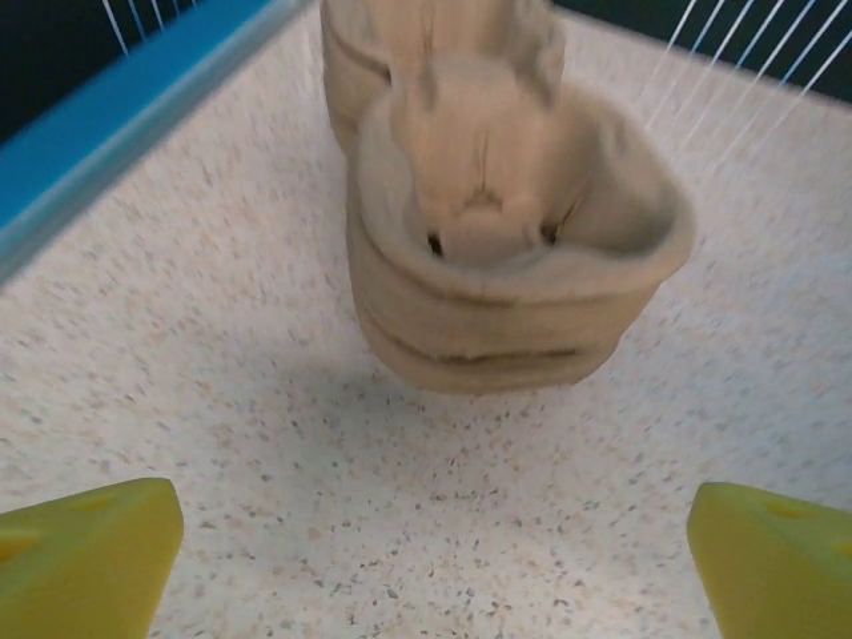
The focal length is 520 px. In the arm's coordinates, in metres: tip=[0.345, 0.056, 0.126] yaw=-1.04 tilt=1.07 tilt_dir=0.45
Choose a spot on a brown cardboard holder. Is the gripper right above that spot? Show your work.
Brown cardboard holder: at (519, 220)
Going straight down, the gripper lands at: (384, 585)
Error right in the image: about 0.040 m
Error up in the image: about 0.124 m
Image right, in the arm's axes = (cos(yaw), sin(yaw)) = (cos(-1.04), sin(-1.04)) = (0.506, -0.862)
Image up, in the arm's axes = (-sin(yaw), cos(yaw)) = (0.862, 0.506)
Move = error right * image right + error up * image up = 0.040 * (0.506, -0.862) + 0.124 * (0.862, 0.506) = (0.127, 0.028) m
Target = tip + move = (0.345, 0.056) + (0.127, 0.028) = (0.472, 0.084) m
Distance to move = sqrt(0.127^2 + 0.028^2) = 0.130 m
Lined up (within 0.02 m)? 0.130 >= 0.02, so no
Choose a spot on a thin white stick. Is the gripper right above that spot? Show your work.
Thin white stick: at (125, 49)
Going straight down, the gripper lands at: (384, 585)
Error right in the image: about -0.190 m
Error up in the image: about 0.309 m
Image right, in the arm's axes = (cos(yaw), sin(yaw)) = (cos(-1.04), sin(-1.04)) = (0.506, -0.862)
Image up, in the arm's axes = (-sin(yaw), cos(yaw)) = (0.862, 0.506)
Move = error right * image right + error up * image up = -0.190 * (0.506, -0.862) + 0.309 * (0.862, 0.506) = (0.170, 0.320) m
Target = tip + move = (0.345, 0.056) + (0.170, 0.320) = (0.515, 0.376) m
Distance to move = sqrt(0.170^2 + 0.320^2) = 0.362 m
Lined up (within 0.02 m)? 0.362 >= 0.02, so no
